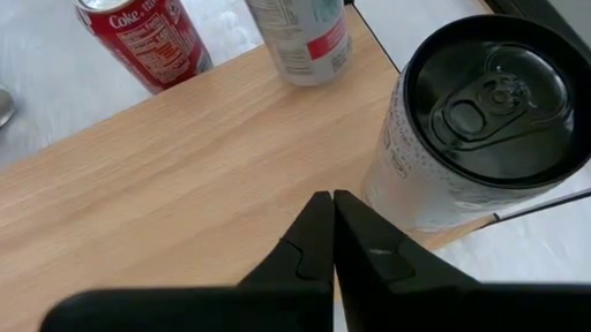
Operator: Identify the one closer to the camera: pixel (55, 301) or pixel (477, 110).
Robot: Pixel (477, 110).
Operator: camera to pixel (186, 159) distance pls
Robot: About 27.6cm.
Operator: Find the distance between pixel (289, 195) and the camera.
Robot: About 26.3cm.
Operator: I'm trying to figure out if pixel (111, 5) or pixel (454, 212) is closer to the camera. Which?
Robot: Pixel (454, 212).
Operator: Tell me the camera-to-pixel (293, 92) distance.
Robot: About 28.3cm.
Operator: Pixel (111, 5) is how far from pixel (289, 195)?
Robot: About 16.7cm.
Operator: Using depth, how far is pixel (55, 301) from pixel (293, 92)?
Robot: About 22.2cm.
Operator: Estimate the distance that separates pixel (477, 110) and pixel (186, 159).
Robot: About 21.3cm.
